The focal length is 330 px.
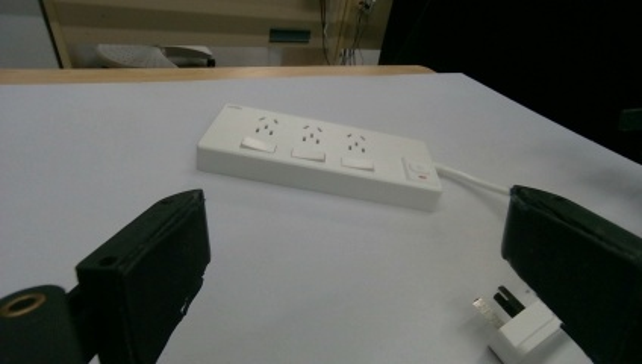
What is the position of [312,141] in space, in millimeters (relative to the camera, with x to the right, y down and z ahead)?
(-8, -38, 310)

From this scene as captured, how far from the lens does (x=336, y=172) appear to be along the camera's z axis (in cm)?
28.0

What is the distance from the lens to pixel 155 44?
1.305 metres

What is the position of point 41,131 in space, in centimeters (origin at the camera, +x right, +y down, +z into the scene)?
(-24.8, -4.5, 28.9)

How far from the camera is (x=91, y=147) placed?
0.284 m

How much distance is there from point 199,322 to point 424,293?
14.6 cm

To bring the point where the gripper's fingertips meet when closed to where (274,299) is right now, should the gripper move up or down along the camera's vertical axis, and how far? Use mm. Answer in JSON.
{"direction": "down", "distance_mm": 65}

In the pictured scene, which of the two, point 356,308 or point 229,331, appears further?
point 356,308

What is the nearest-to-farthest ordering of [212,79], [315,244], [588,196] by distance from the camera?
[315,244] < [588,196] < [212,79]

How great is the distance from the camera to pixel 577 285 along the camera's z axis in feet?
0.227

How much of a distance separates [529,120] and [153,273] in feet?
2.000

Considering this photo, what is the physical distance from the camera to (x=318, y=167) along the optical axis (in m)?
0.279

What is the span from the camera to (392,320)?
8.07 inches

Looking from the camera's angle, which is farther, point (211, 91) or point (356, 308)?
point (211, 91)

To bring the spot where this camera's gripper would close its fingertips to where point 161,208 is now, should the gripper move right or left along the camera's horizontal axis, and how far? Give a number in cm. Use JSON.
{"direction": "left", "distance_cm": 4.9}

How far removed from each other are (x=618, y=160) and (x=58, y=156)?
0.677 metres

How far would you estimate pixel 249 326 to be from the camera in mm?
186

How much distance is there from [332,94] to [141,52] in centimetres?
168.9

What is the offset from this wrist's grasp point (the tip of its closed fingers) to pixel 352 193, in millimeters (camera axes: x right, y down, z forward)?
(17, 2, 178)

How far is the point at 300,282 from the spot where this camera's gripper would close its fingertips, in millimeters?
119

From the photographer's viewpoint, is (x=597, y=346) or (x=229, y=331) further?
(x=229, y=331)

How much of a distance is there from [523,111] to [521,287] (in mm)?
426

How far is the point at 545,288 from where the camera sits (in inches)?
3.06

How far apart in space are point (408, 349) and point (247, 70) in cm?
48.2

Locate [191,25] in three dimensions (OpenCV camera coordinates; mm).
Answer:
(-528, -639, 1328)

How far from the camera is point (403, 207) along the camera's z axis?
0.297 m

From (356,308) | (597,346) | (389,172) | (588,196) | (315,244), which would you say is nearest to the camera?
(597,346)
